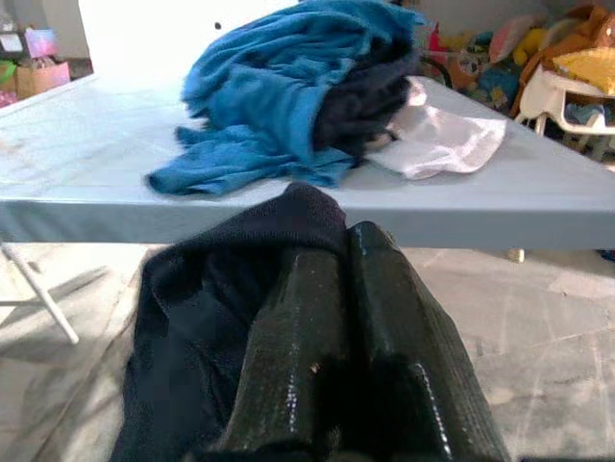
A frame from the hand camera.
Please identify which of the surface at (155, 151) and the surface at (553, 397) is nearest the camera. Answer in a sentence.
In the comparison between the surface at (155, 151) and the surface at (553, 397), the closer to the camera is the surface at (155, 151).

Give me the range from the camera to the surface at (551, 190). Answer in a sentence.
From where the picture was taken, the surface at (551, 190) is about 0.409m away.

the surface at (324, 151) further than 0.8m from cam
No.

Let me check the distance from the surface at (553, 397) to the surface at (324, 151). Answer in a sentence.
The Euclidean distance from the surface at (553, 397) to the surface at (324, 151) measures 1.145m.

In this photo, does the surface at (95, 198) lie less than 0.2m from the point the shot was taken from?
No.

